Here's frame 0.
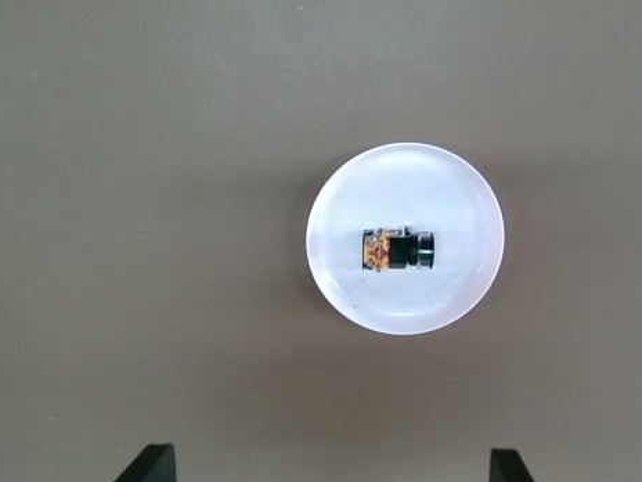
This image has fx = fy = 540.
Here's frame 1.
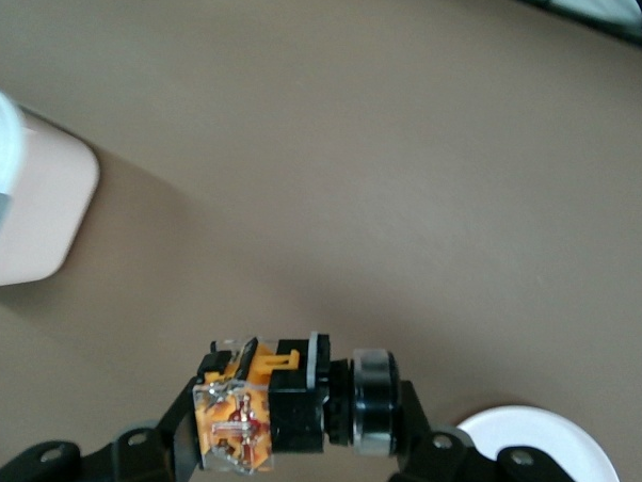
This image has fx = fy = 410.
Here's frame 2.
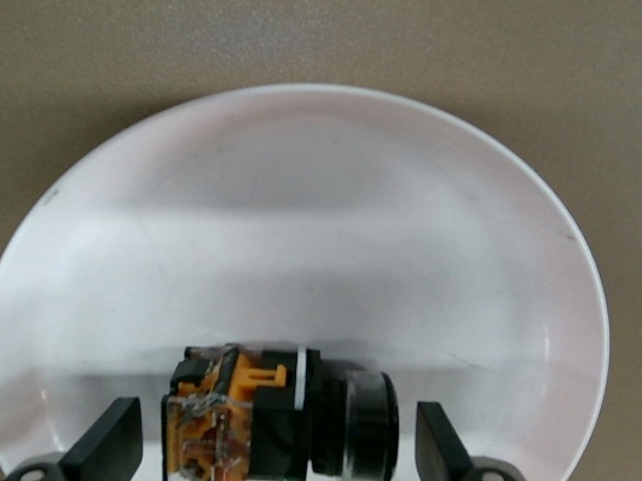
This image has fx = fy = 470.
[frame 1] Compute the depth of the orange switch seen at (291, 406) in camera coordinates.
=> approx. 12.4 centimeters
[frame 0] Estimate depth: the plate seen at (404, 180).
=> approx. 49.8 centimeters
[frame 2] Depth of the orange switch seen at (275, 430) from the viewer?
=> approx. 12.7 centimeters
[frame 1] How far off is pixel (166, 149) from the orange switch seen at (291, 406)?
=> approx. 48.1 centimeters
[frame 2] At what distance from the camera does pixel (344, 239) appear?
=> approx. 14.3 centimeters
